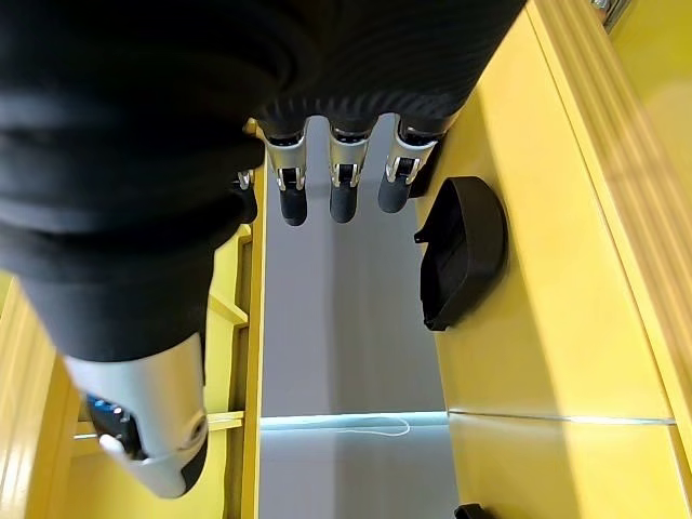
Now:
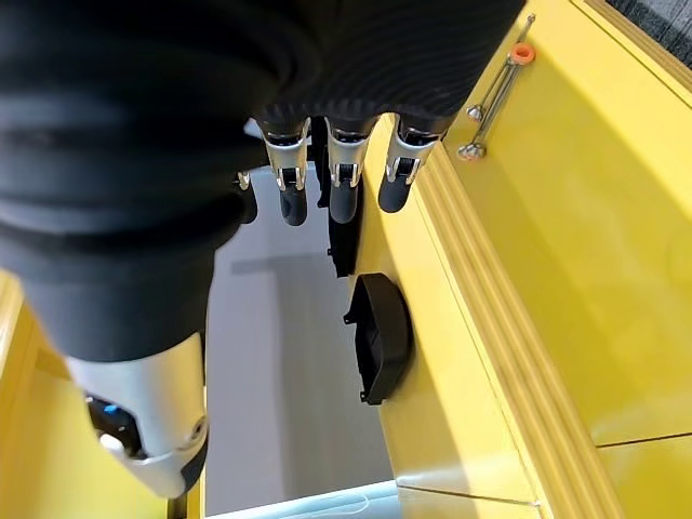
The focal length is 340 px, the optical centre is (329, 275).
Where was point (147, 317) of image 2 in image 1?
on the gripper
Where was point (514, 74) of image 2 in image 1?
out of view
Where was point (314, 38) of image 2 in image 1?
on the gripper
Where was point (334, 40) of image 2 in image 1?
on the gripper
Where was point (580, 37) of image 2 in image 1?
out of view
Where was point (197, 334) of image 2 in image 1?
on the gripper
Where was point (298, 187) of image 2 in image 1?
on the gripper
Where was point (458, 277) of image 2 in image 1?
[602, 160]
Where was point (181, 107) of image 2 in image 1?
on the gripper
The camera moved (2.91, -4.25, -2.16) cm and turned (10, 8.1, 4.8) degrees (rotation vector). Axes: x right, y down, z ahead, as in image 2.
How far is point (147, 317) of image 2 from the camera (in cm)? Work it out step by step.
In image 1: it moves with the camera, so can't triangulate
Depth ~ 6.0 cm
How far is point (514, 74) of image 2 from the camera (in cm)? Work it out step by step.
In image 1: out of view, so can't triangulate
Depth ~ 59.9 cm
